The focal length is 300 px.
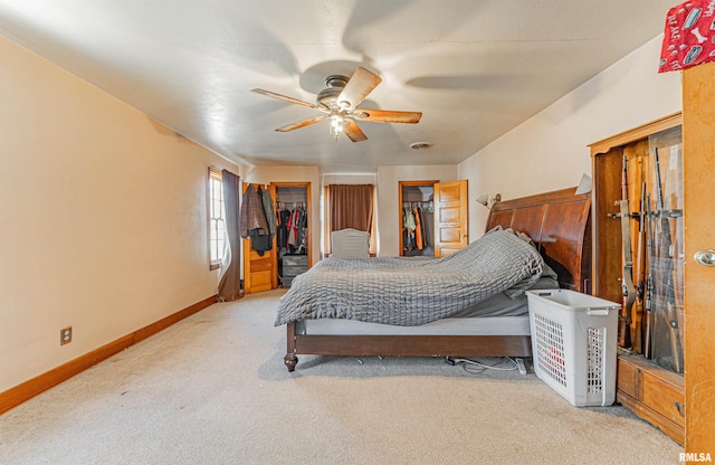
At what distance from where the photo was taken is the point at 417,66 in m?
2.04

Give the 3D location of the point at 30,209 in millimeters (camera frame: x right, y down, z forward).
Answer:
(-2039, -143, 1858)

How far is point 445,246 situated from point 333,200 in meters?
2.39

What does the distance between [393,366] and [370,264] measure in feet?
3.88

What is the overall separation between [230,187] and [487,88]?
12.1ft

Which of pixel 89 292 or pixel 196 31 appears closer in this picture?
pixel 196 31

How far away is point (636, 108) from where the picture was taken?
1.87 m

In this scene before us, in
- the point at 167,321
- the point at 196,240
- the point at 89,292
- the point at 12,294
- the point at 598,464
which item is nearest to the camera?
the point at 598,464

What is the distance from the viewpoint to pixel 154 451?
1352 mm

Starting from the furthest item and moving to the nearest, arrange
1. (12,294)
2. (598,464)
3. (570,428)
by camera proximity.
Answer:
(12,294), (570,428), (598,464)

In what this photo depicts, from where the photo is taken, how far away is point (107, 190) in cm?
244

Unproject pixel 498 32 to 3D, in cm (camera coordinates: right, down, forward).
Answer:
(80, -113, 169)

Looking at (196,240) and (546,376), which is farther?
(196,240)

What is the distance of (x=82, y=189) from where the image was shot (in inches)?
86.8

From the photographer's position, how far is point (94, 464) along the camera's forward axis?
127 cm

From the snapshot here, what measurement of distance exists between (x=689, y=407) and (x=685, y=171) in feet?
2.95

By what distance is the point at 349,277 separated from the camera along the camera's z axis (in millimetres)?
2205

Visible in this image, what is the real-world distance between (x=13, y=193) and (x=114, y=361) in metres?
1.35

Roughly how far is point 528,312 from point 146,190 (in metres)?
3.47

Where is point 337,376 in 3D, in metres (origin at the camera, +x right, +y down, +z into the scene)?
(-0.13, 0.98, 2.04)

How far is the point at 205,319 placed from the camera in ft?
11.3

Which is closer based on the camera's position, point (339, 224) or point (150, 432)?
point (150, 432)

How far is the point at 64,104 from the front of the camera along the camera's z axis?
2.08 metres
